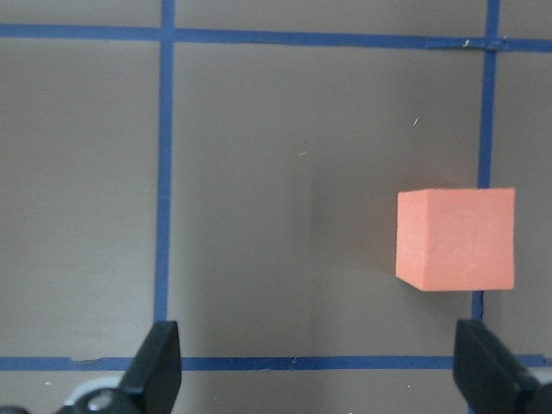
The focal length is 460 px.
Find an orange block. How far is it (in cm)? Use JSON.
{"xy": [454, 232], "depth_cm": 29.1}
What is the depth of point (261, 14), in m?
0.341
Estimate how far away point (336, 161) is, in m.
0.345
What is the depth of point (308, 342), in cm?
34.7
